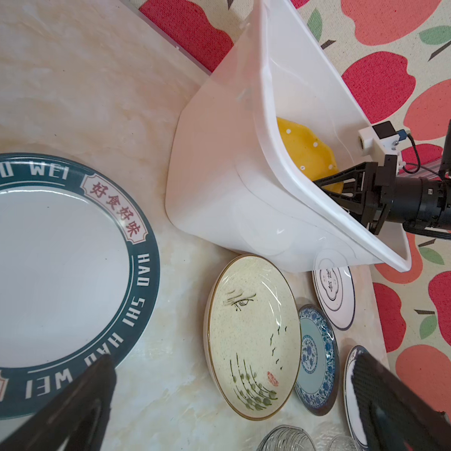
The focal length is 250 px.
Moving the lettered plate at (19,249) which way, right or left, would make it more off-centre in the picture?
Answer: left
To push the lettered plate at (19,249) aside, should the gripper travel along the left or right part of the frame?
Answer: left
